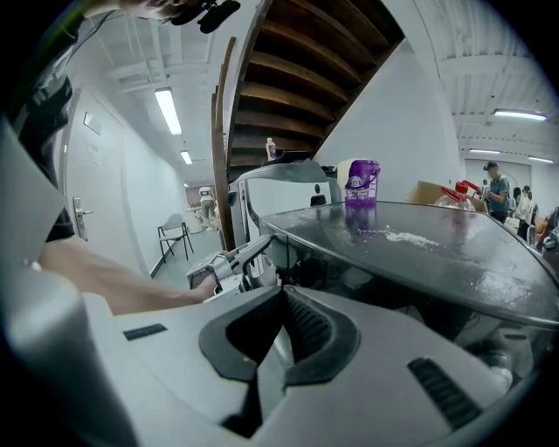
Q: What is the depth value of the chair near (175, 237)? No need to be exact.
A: Approximately 1.8 m
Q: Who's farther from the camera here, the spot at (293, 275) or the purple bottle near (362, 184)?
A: The purple bottle near (362, 184)
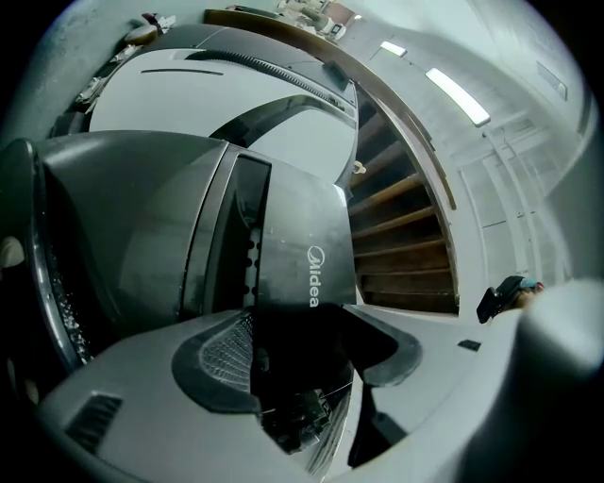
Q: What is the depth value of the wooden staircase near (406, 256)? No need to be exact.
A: Approximately 1.3 m
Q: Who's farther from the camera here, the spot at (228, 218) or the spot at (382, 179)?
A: The spot at (382, 179)
